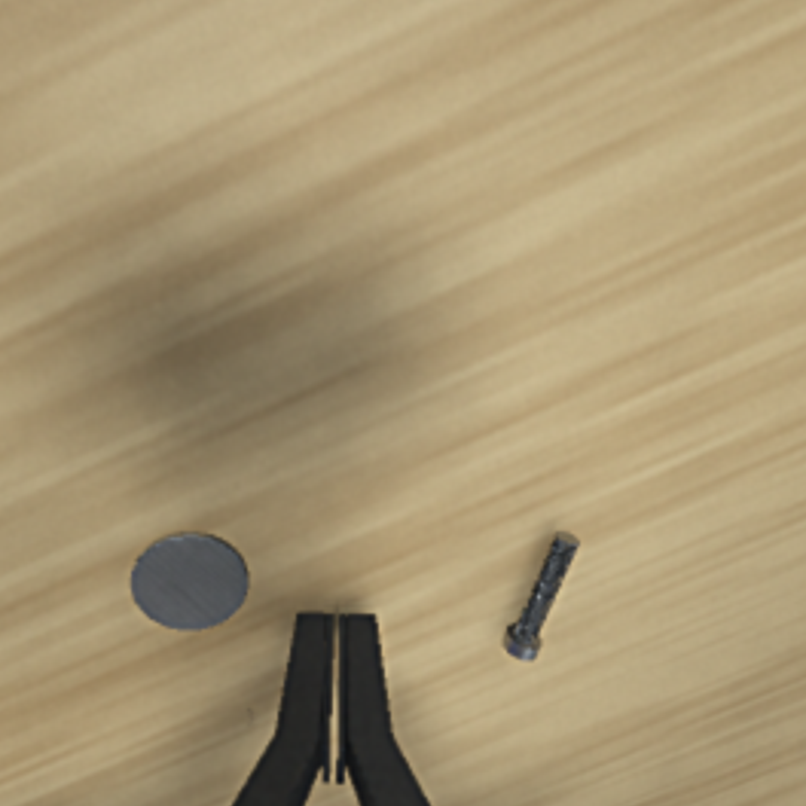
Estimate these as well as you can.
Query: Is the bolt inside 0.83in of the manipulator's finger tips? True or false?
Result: false
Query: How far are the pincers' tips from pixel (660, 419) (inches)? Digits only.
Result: 3.0
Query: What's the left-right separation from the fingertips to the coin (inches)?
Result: 1.1 left
